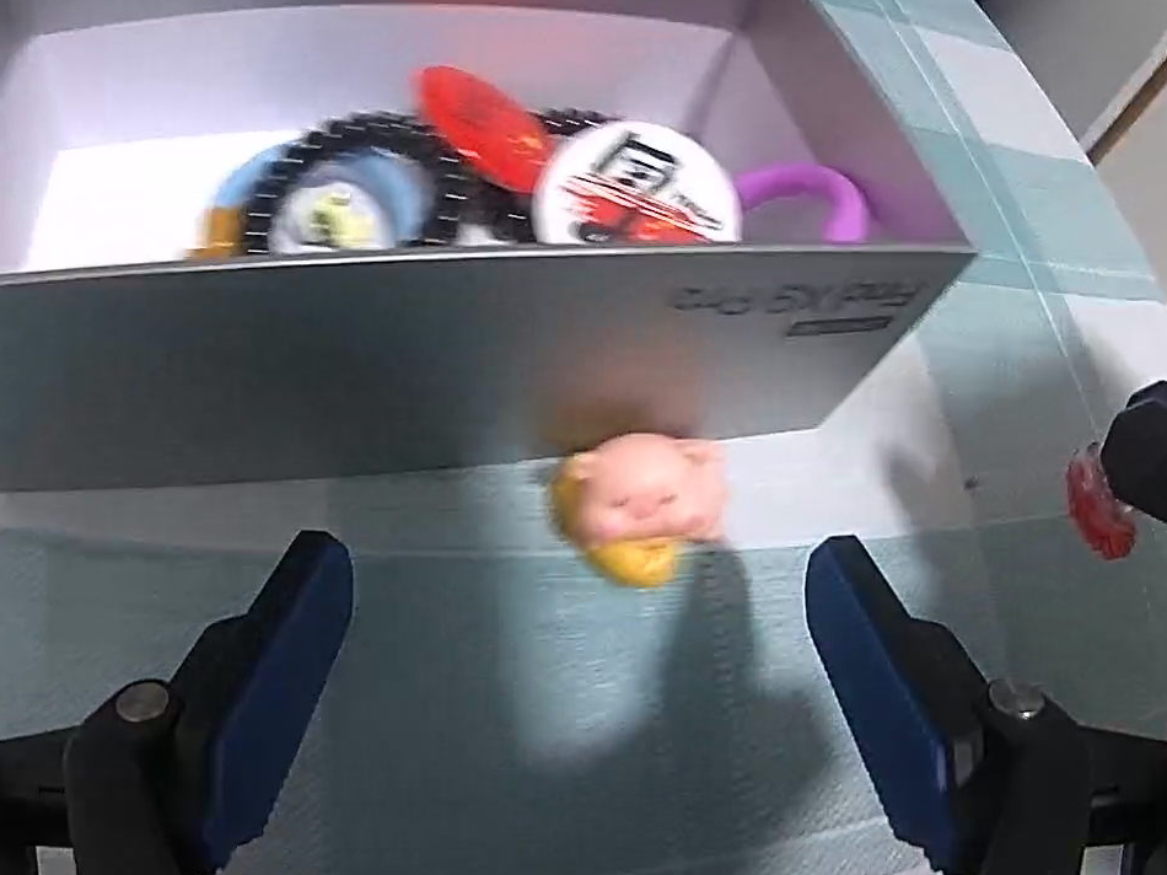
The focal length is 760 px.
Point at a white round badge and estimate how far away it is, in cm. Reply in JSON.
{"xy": [627, 183], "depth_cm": 15.5}
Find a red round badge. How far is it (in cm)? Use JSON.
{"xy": [504, 144], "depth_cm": 15.3}
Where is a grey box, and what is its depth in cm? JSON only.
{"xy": [116, 66], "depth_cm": 14.4}
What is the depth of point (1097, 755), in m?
0.062
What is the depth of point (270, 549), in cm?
12.4
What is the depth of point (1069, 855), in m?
0.047
